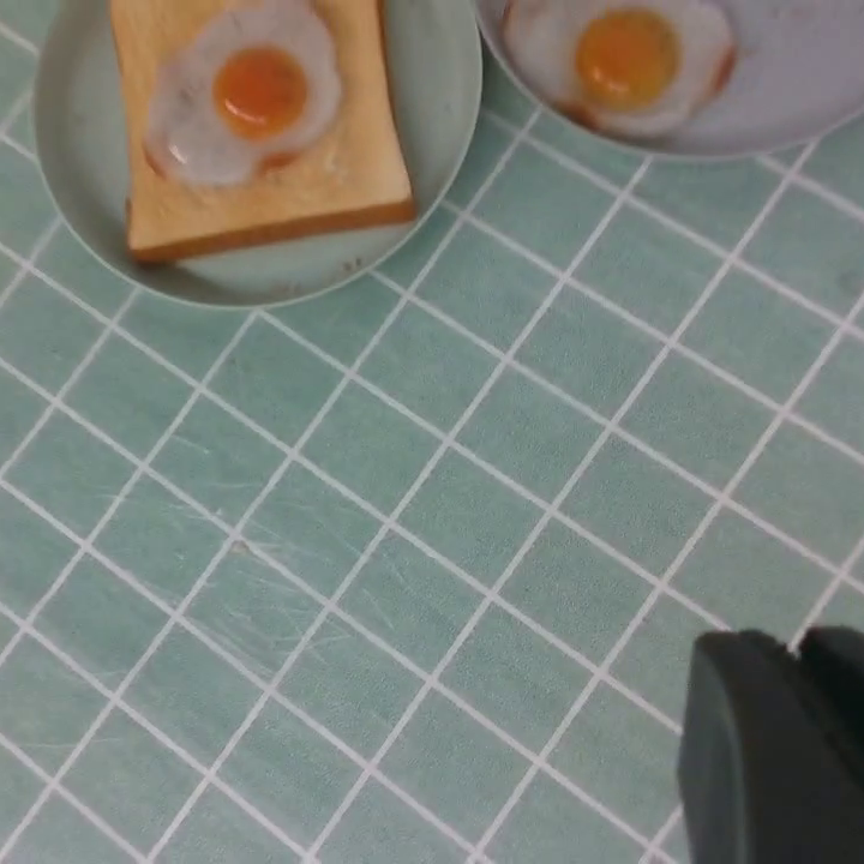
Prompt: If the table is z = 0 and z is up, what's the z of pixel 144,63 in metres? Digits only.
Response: 0.025

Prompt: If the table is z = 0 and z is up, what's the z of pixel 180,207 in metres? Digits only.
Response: 0.022

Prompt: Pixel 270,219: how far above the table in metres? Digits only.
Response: 0.022

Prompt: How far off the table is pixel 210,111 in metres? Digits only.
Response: 0.026

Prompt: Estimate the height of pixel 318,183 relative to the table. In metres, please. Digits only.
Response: 0.023

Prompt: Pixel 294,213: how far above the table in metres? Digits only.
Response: 0.023

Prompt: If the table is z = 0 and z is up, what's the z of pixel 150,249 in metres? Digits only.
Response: 0.020

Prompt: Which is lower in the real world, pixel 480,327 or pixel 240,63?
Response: pixel 480,327

